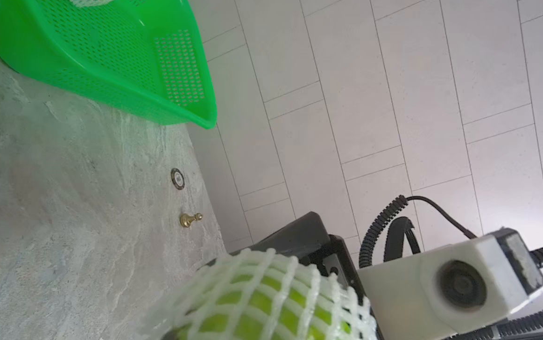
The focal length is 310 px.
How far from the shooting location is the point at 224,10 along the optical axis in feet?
2.35

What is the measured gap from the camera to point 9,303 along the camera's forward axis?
0.875ft

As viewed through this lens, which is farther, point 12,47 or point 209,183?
point 209,183

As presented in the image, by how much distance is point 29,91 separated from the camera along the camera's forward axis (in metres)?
0.36

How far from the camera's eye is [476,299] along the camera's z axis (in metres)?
0.14

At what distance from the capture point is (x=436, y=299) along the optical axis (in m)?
0.15

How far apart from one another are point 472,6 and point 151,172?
0.64m

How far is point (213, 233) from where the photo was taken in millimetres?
665

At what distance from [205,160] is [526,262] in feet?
2.25

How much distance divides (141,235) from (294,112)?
405mm

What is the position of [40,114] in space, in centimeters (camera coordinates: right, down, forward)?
(-25.9, -5.6, 36.4)

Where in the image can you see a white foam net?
(274, 300)

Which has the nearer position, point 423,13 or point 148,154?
point 148,154

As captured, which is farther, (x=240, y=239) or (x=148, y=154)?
(x=240, y=239)

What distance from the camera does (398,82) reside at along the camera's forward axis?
2.145 ft

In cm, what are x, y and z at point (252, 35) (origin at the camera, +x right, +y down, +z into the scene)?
(-4.2, -26.2, 71.0)

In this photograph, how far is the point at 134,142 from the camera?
1.662 ft

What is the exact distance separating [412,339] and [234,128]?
24.64 inches
